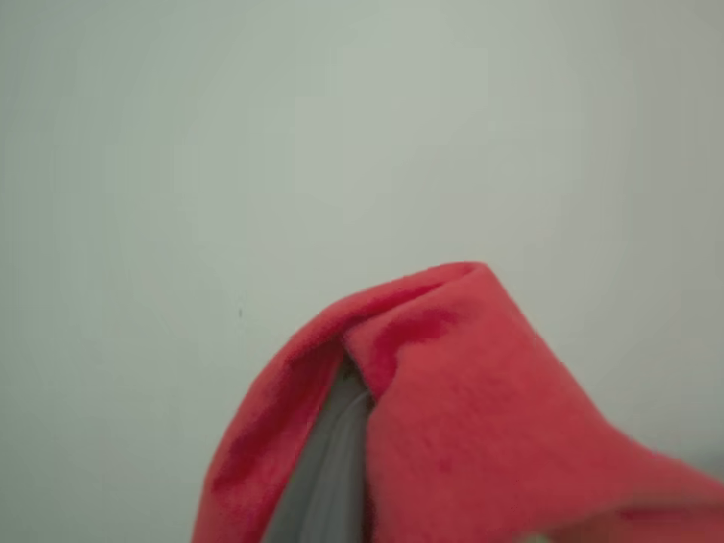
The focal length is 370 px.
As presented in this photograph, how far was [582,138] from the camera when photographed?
0.527 metres

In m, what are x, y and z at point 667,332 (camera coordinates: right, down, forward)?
(0.508, 0.099, 0.564)

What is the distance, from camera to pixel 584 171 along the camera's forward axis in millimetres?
531

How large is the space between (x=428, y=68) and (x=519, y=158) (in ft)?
0.568

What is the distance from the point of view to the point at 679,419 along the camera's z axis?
578 millimetres

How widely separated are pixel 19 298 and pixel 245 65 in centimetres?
39.6

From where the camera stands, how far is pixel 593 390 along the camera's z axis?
1.818ft

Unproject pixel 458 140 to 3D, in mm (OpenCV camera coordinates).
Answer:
(131, -179, 510)

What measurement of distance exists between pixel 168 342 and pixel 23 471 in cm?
25.9

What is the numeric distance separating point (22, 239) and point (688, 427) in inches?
41.19

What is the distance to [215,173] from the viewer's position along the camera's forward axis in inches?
18.94

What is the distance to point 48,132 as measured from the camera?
45.8 centimetres

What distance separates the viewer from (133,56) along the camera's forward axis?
0.461 meters

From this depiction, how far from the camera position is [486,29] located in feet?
1.640

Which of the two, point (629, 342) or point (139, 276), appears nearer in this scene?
point (139, 276)

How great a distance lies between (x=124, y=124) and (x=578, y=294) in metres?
0.655

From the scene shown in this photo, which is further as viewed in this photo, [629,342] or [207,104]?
[629,342]

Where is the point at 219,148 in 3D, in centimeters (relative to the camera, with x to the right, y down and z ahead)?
(-17.7, -15.1, 48.0)

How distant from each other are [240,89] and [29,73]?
239 millimetres

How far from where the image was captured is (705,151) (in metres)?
0.547
